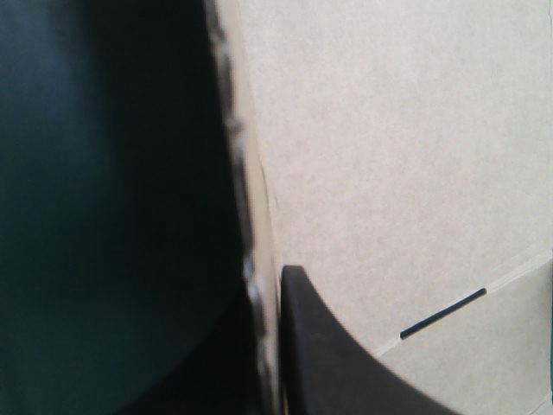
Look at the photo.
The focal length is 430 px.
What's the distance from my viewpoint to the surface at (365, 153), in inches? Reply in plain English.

The estimated depth of the surface at (365, 153) from the camera is 7.6in.

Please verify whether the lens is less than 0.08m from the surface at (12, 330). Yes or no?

No.

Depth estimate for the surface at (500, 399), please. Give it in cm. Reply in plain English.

The camera is separated from the surface at (500, 399) by 27.1cm.

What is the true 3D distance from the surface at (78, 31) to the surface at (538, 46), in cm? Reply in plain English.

The actual distance between the surface at (78, 31) and the surface at (538, 46) is close to 23.1cm.

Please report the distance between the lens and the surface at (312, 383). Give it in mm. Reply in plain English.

The surface at (312, 383) has a depth from the camera of 66mm.

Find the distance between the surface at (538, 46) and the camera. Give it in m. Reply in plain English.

The depth of the surface at (538, 46) is 0.235m.

